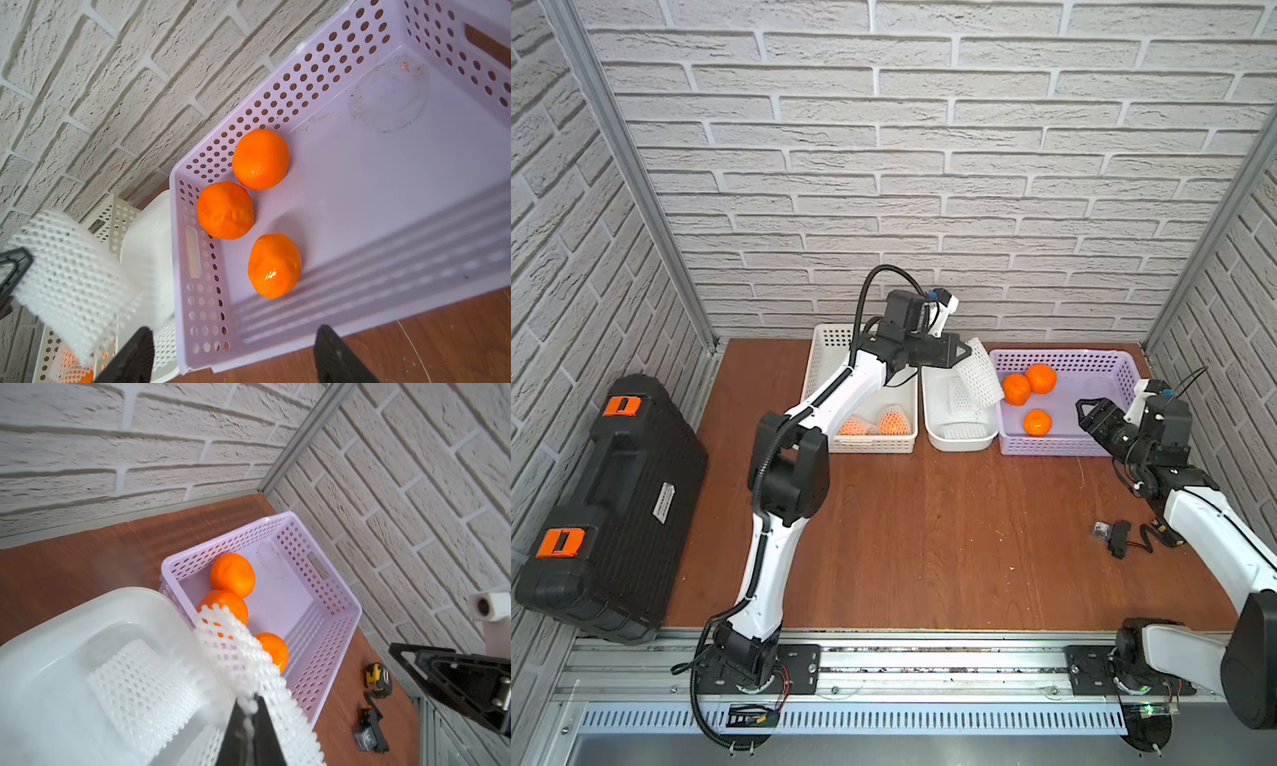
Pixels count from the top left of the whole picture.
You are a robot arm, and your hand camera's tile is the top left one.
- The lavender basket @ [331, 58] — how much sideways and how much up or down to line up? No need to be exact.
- right by 0.11 m; up by 0.10 m
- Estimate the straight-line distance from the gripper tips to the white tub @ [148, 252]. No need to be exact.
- about 0.38 m
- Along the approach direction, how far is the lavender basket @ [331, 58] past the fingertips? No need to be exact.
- about 0.25 m
